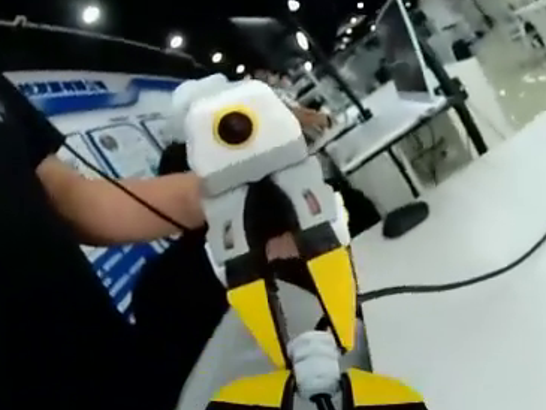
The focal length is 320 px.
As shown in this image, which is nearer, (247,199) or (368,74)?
(247,199)

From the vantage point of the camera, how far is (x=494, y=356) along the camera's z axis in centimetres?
22.1

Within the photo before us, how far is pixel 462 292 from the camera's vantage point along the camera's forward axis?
1.062 ft

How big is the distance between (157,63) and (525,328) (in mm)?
3642

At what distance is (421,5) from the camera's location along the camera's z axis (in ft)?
13.681

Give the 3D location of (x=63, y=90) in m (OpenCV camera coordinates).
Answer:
(-1.516, -0.824, 1.793)

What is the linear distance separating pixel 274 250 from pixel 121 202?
0.729ft

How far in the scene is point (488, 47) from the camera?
3787 mm

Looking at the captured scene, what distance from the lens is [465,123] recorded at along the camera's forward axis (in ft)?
2.191

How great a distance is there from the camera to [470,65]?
151.4cm

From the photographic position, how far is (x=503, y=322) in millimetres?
245

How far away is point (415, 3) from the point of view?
419.5cm

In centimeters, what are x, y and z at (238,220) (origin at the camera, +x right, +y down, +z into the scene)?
(-2.1, 1.0, 19.4)

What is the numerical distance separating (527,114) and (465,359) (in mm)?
2872

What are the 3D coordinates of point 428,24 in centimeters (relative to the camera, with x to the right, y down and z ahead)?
(252.4, -311.1, 424.2)

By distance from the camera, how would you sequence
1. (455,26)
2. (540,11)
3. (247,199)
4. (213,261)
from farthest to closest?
(455,26) > (540,11) > (247,199) > (213,261)

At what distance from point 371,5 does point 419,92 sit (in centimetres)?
520.5

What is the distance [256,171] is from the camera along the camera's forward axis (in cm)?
20.8

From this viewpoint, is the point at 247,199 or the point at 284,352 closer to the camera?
the point at 284,352

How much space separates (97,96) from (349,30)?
4.306m

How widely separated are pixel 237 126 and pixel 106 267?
5.188 feet

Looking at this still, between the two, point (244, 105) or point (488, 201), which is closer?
point (244, 105)

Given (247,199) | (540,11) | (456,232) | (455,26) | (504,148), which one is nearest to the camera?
(247,199)
